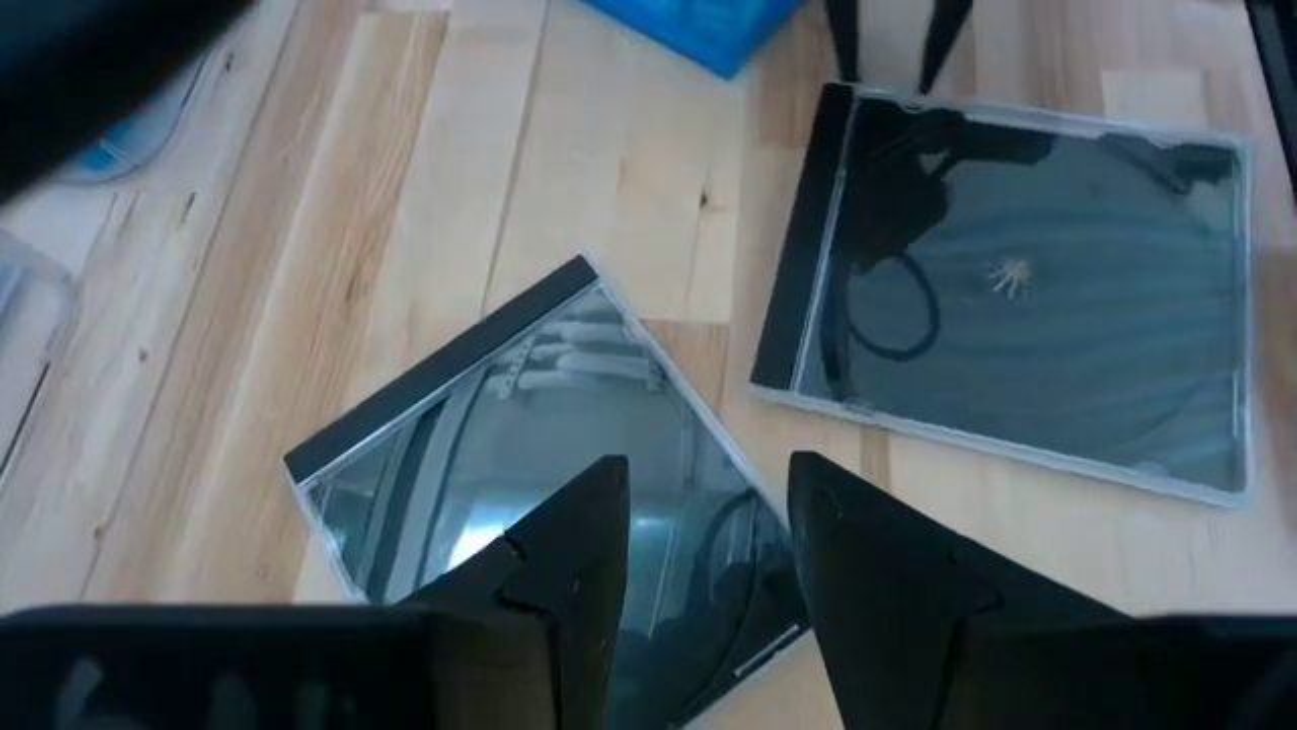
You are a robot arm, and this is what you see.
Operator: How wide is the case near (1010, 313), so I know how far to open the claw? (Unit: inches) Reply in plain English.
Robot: The real-world width of the case near (1010, 313) is close to 6 inches.
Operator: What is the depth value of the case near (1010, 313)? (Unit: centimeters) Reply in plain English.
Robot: Looking through the camera, the case near (1010, 313) is about 22 centimeters away.
